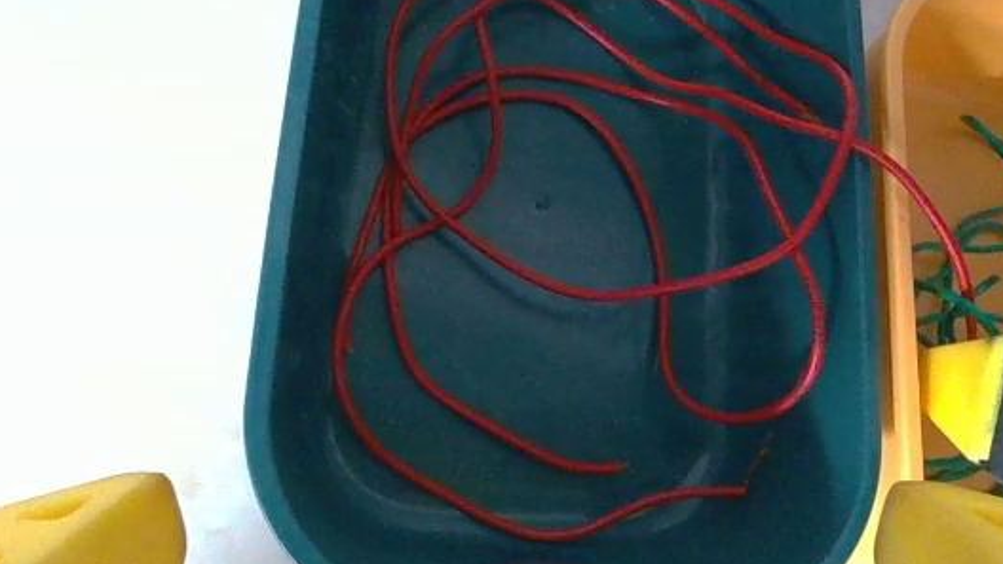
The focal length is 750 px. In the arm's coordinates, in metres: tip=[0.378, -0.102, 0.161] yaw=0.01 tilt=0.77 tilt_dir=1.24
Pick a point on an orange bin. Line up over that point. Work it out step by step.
Orange bin: at (992, 67)
Where the gripper would land: (383, 472)
Gap right in the image ~ 0.230 m
Gap up in the image ~ 0.155 m
Image right, in the arm's axes = (cos(yaw), sin(yaw)) = (cos(0.01), sin(0.01)) = (1.000, 0.010)
Image up, in the arm's axes = (-sin(yaw), cos(yaw)) = (-0.010, 1.000)
Move = gap right * image right + gap up * image up = 0.230 * (1.000, 0.010) + 0.155 * (-0.010, 1.000) = (0.228, 0.157) m
Goal = tip + move = (0.378, -0.102) + (0.228, 0.157) = (0.606, 0.055) m
Distance to move = sqrt(0.228**2 + 0.157**2) = 0.277 m
Lined up already (within 0.02 m)? 0.277 >= 0.02, so no
